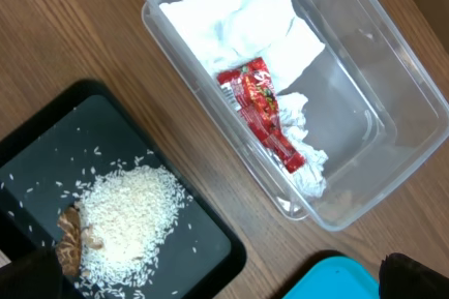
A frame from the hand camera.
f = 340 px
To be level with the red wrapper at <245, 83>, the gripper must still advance thirty centimetres.
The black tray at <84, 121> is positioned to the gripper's left.
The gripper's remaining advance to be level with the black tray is twenty-nine centimetres.
